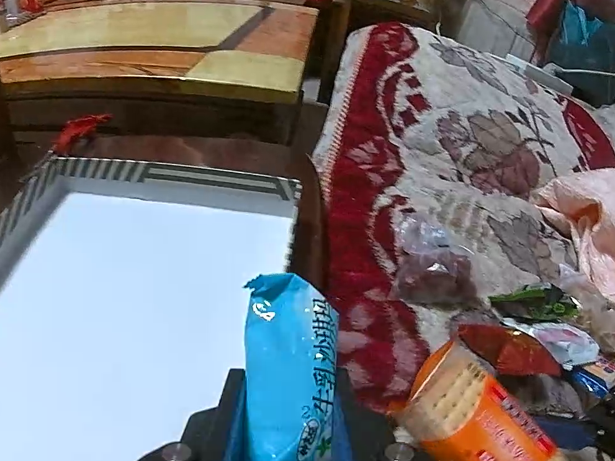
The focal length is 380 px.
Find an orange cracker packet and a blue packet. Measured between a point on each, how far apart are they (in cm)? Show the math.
Orange cracker packet: pixel (465, 419), depth: about 16.9 cm
Blue packet: pixel (292, 324), depth: about 11.6 cm
Difference in the image plane: about 10.5 cm
Depth difference = 16.9 - 11.6 = 5.3 cm
Straight-line distance = sqrt(difference in the image plane^2 + depth difference^2) = sqrt(10.5^2 + 5.3^2) = 11.8 cm
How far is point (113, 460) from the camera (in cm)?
17.0
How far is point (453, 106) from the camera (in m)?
0.44
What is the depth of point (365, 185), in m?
0.38
